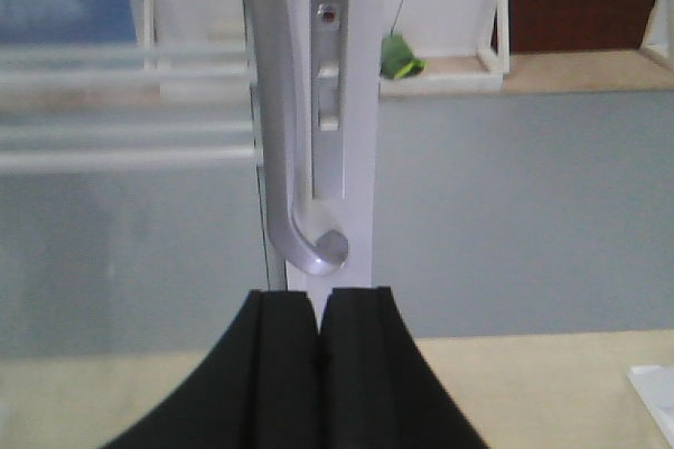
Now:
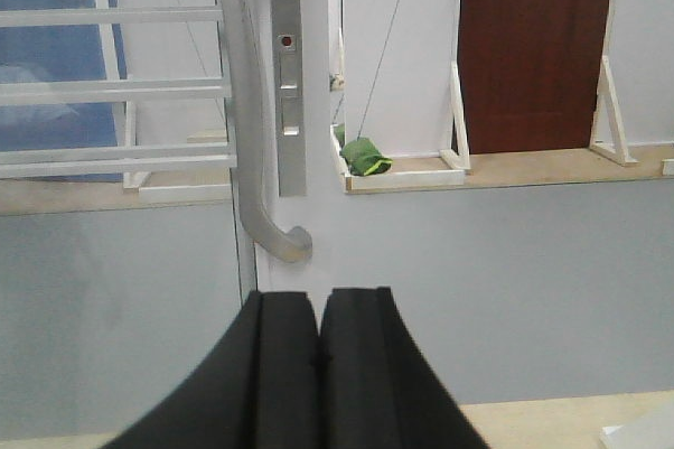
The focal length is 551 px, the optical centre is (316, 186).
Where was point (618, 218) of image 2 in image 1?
[666, 131]
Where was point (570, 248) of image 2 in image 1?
[611, 165]
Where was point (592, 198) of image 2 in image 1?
[640, 107]
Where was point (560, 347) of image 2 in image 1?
[592, 276]
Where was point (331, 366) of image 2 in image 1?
on the gripper
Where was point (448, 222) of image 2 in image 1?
[481, 133]
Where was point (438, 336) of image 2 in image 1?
[465, 261]
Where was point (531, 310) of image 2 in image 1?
[564, 235]
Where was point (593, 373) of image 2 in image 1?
[625, 305]
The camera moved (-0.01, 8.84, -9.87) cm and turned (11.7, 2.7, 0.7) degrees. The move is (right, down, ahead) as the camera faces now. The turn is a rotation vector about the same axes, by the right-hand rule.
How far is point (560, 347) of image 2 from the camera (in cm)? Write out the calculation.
In image 1: (592, 276)
Lens distortion: small
With the camera's turn undone = (592, 276) rotated by (-11.7, -2.7, -0.7) degrees = (576, 390)
Disparity in y = 390 − 347 = 43 px
Pixels from centre = 390 − 186 = 204 px
Depth = (focal length × move down − pixels from centre × move ahead) ÷ disparity = (551 × 8.84 − 204 × (-9.87)) ÷ 43 = (4870.84 − (-2013.48)) ÷ 43 = 6884.32 ÷ 43 = 160.1 cm
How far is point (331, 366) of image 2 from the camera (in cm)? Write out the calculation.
In image 1: it moves with the camera, so can't triangulate
Depth ≈ 8.8 cm
